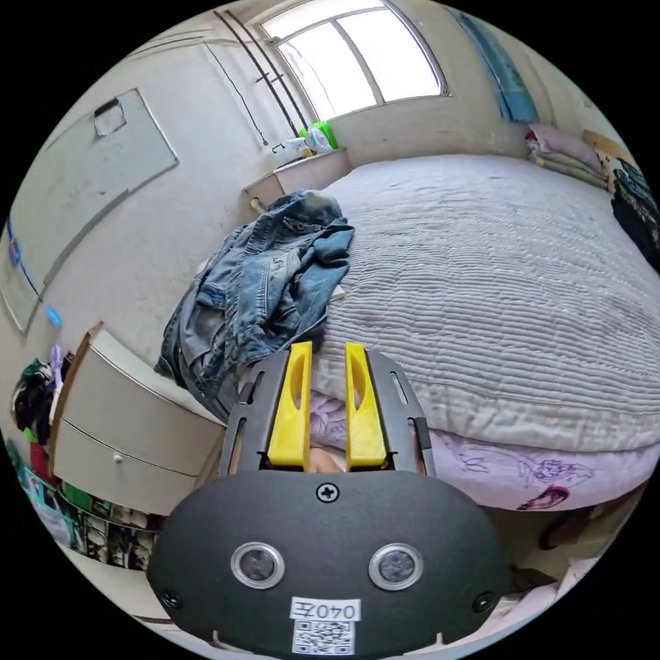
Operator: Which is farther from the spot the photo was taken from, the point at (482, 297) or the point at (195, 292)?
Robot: The point at (195, 292)
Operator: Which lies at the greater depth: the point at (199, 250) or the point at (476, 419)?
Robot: The point at (199, 250)
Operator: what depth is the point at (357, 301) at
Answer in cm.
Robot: 29.0 cm
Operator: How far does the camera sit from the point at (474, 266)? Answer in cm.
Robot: 24.6 cm
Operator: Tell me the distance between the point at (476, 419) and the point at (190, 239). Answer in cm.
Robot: 146.8 cm
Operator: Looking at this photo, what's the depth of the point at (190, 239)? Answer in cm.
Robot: 98.1 cm
